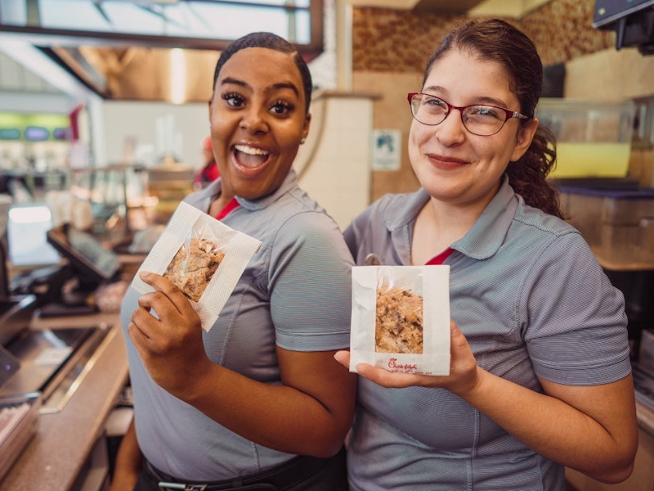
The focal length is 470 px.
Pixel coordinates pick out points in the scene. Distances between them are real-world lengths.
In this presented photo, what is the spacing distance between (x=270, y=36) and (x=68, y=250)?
61.6 inches

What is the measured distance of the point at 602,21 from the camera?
157cm

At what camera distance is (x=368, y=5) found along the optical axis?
3.44m

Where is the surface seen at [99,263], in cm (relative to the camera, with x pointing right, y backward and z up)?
(-107, -222, -9)

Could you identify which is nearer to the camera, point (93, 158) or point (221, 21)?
point (221, 21)

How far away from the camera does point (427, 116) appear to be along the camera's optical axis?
0.92 m

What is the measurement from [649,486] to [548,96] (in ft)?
6.94

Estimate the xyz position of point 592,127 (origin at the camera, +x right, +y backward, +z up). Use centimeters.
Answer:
(132, -233, 59)

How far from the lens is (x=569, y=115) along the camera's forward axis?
2.36 metres

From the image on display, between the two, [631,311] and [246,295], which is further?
[631,311]

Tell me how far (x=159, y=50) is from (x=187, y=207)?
3.53 m

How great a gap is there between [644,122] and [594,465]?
1918 millimetres

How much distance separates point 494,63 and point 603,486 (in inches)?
54.0

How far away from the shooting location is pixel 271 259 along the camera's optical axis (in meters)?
0.90

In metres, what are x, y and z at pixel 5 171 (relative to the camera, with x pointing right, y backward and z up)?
(-7.83, -11.52, 1.80)

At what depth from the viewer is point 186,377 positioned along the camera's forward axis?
2.55 ft

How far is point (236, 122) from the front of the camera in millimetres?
983

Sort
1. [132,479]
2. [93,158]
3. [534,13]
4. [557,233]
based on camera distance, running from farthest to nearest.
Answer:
[93,158] > [534,13] > [132,479] > [557,233]

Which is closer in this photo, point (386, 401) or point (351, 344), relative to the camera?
point (351, 344)

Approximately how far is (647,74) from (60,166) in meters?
12.6

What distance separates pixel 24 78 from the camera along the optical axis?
12964mm

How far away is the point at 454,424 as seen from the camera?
2.96ft

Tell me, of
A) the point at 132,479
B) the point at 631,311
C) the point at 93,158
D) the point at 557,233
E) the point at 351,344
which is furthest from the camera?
the point at 93,158
